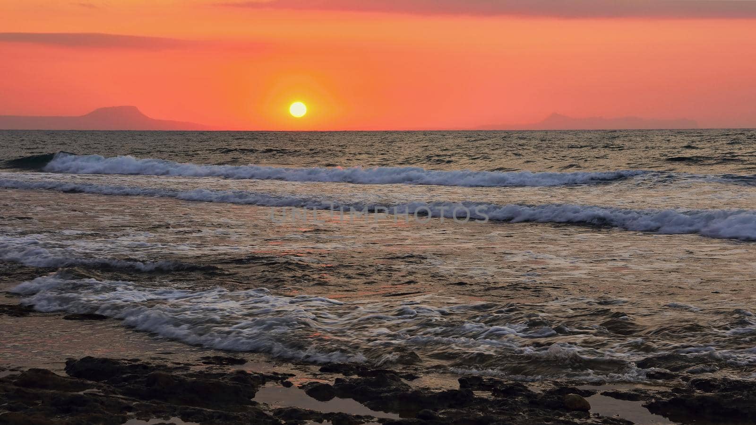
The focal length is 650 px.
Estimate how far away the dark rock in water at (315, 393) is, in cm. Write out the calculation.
Edge pixels: (300, 387), (335, 393)
Actual size ~ 26.0 cm
Size in pixels = sqrt((335 - 300)**2 + (393 - 387)**2) = 36 px
Depth = focal length * actual size / size in pixels = 650 * 26.0 / 36 = 469.4 cm
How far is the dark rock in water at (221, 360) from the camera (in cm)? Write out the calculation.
Edge pixels: (201, 359), (246, 362)
Actual size ~ 38.3 cm
Size in pixels = sqrt((246 - 201)**2 + (362 - 359)**2) = 45 px
Depth = focal length * actual size / size in pixels = 650 * 38.3 / 45 = 553.2 cm
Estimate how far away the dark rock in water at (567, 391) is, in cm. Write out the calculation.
Edge pixels: (545, 390), (596, 393)
Actual size ~ 35.8 cm
Size in pixels = sqrt((596 - 545)**2 + (393 - 390)**2) = 51 px
Depth = focal length * actual size / size in pixels = 650 * 35.8 / 51 = 456.3 cm
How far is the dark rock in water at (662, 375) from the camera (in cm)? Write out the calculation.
Edge pixels: (645, 374), (679, 375)
Actual size ~ 25.4 cm
Size in pixels = sqrt((679 - 645)**2 + (375 - 374)**2) = 34 px
Depth = focal length * actual size / size in pixels = 650 * 25.4 / 34 = 485.6 cm
